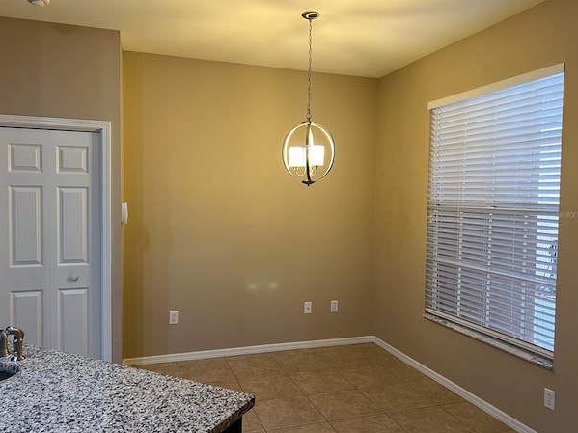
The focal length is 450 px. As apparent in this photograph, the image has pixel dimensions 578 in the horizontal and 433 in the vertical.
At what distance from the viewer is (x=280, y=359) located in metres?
4.15

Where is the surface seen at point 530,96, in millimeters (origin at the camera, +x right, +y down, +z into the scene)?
(1525, -757, 2876)

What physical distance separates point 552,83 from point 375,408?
2.42 m

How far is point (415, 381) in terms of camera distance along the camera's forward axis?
3.71 meters

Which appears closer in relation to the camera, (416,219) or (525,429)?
(525,429)

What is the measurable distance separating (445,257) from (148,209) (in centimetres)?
251

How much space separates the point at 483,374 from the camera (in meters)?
3.23

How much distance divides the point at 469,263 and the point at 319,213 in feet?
5.04

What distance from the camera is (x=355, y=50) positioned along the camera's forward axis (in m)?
3.73

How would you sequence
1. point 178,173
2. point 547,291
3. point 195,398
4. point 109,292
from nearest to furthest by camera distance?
point 195,398 < point 547,291 < point 109,292 < point 178,173

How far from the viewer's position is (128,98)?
3.81 metres

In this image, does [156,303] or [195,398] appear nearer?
[195,398]

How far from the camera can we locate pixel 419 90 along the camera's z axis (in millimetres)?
3941

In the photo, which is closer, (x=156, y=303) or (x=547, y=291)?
(x=547, y=291)

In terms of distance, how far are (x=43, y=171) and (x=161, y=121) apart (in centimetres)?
106

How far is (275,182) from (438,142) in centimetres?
149

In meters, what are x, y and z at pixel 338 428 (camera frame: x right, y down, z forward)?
(0.32, 1.38, 2.95)

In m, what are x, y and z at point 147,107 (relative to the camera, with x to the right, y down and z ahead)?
(-1.21, -0.93, 3.85)

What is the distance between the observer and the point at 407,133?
411cm

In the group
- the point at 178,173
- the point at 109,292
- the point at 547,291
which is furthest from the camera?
the point at 178,173

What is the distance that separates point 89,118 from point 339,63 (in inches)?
85.8

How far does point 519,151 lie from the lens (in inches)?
116

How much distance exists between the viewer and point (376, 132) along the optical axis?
4620mm
